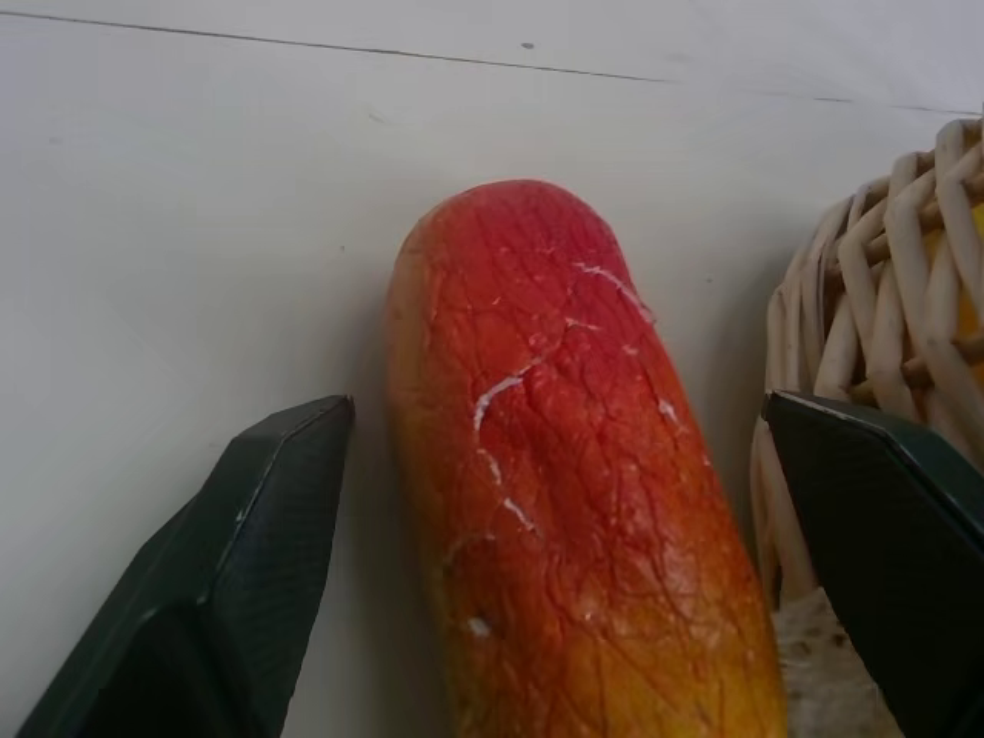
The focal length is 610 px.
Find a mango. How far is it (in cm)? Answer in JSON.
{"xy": [577, 494], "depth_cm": 7.1}
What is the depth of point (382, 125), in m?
0.148
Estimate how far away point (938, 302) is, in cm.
9.9
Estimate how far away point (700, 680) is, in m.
0.065
